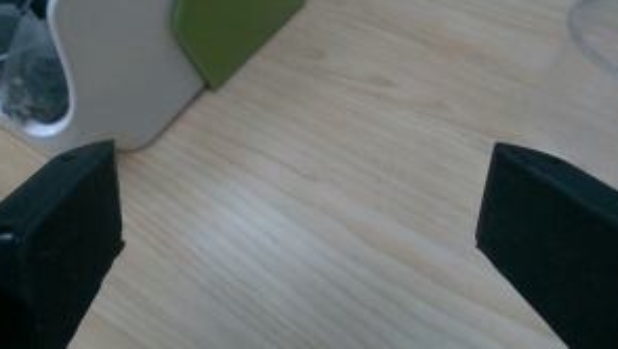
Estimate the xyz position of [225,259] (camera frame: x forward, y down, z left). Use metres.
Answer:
(0.216, 0.040, 0.040)

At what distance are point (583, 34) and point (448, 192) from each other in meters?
0.198

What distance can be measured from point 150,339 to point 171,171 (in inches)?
3.48

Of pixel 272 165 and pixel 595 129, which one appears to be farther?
pixel 595 129

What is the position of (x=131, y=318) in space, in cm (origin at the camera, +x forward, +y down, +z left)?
(19.4, 6.3, 7.8)

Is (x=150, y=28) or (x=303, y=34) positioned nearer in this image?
(x=150, y=28)

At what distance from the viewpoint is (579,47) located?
13.62 inches

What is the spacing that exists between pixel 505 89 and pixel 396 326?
0.183 meters

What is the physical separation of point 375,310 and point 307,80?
15.1 centimetres

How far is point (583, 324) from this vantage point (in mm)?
78

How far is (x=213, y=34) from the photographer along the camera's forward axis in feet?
0.806

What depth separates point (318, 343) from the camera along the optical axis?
0.199 m

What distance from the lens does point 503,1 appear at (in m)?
0.374

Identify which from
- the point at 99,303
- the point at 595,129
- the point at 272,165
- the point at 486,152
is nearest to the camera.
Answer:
the point at 99,303

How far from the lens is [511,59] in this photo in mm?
329

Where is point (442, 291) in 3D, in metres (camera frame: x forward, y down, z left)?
(0.221, 0.053, -0.060)

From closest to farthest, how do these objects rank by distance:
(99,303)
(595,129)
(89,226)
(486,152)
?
(89,226) → (99,303) → (486,152) → (595,129)

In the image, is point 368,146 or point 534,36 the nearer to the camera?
point 368,146

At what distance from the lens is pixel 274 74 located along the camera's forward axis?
295 millimetres

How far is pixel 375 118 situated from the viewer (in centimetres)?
28.2

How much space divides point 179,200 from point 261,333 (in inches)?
3.10

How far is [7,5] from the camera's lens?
0.586 ft

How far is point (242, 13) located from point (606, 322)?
23.7 centimetres
